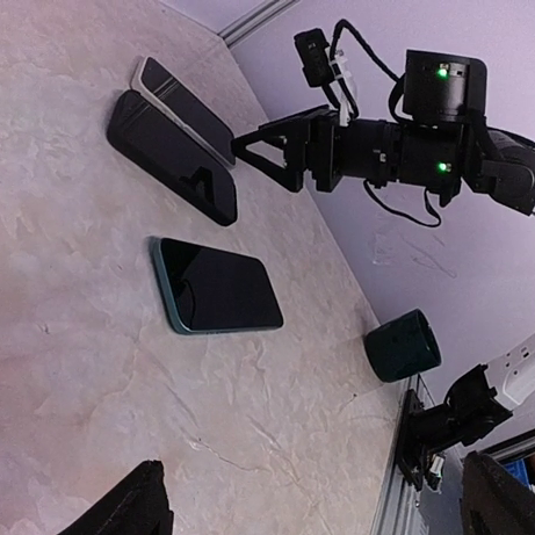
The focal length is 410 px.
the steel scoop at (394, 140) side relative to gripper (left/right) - not found
pixel of the matte slab - (171, 157)
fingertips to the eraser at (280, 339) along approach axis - not in view
